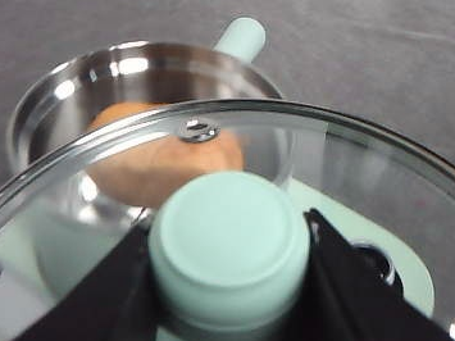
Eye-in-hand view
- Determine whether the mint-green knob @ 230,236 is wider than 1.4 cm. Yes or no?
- yes
